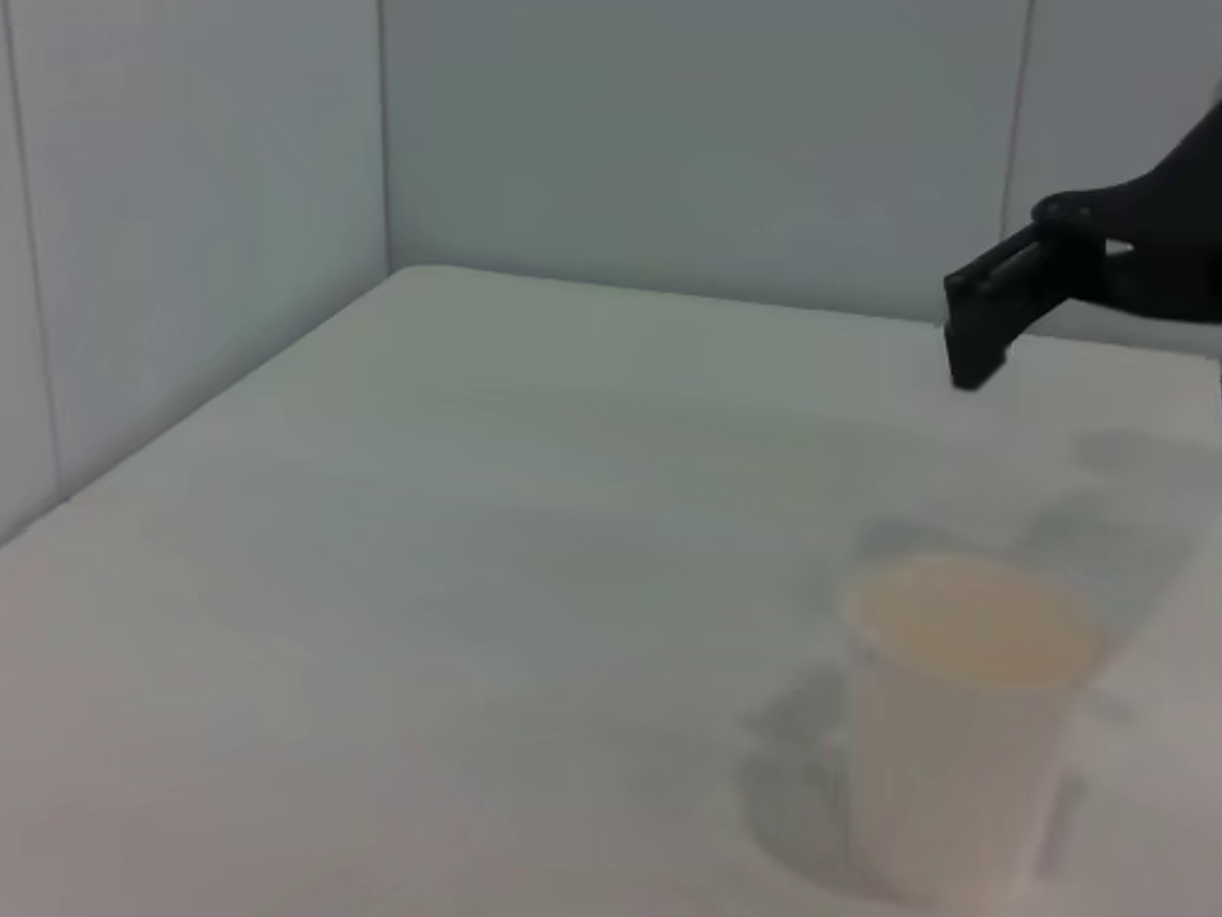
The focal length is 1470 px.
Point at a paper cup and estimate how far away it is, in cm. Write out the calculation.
Position in the image: (966, 748)
Opposite edges: (845, 729), (1070, 729)
Size in the image = 1070 − 845 = 225 px
Physical size ≈ 6.1 cm
Distance from the camera = focal length × physical size / size in the image = 1470 × 6.1 / 225 = 39.9 cm
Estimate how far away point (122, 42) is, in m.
0.69
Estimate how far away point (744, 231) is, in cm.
92.6
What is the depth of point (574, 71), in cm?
92.7
